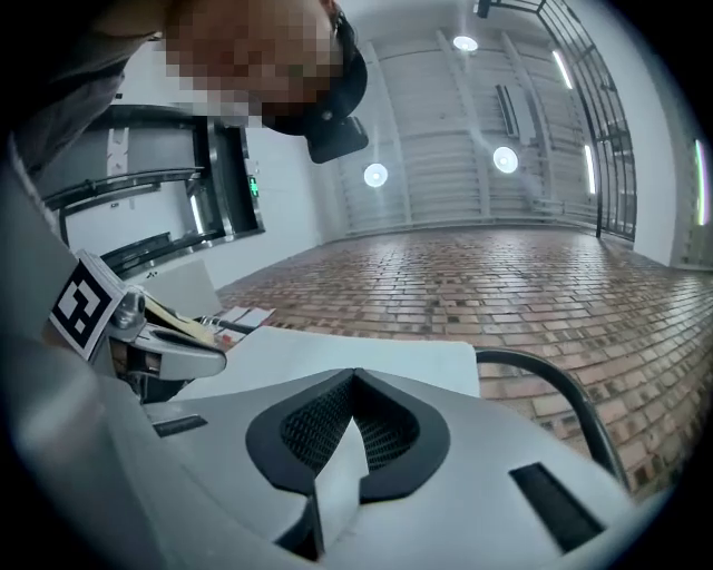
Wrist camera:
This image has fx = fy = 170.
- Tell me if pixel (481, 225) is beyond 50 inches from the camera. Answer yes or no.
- Yes
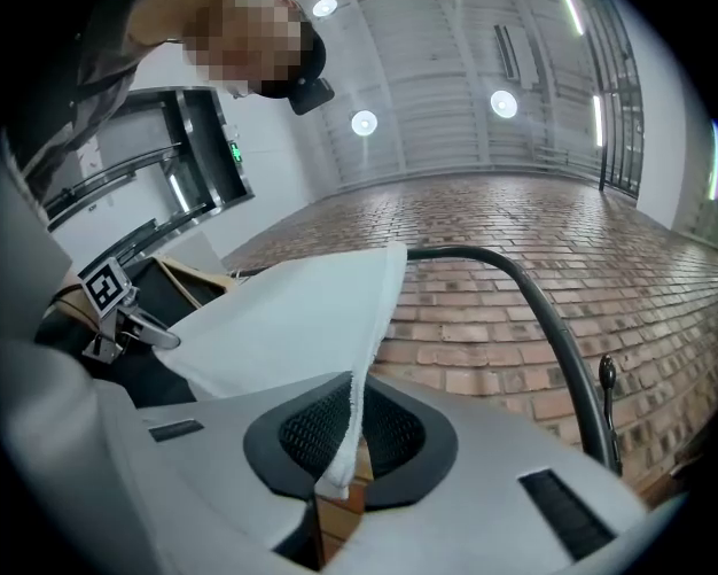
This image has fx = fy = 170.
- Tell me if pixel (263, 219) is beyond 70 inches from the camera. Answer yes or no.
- Yes
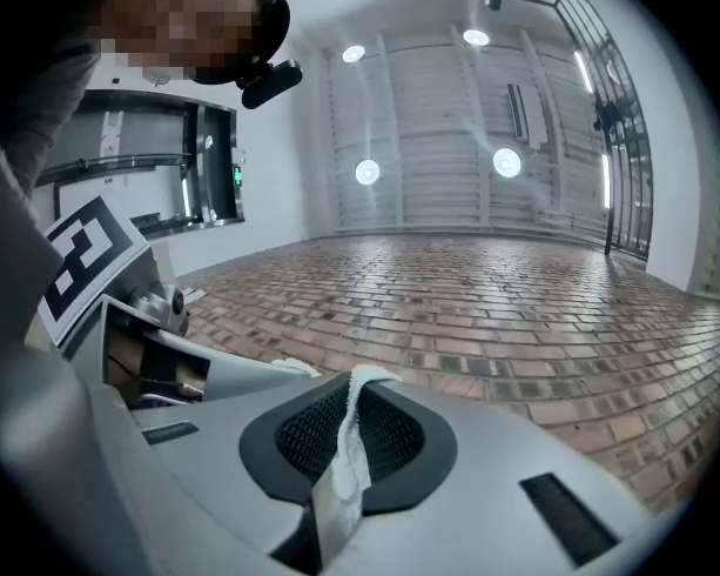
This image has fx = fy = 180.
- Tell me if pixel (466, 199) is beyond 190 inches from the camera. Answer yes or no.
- No
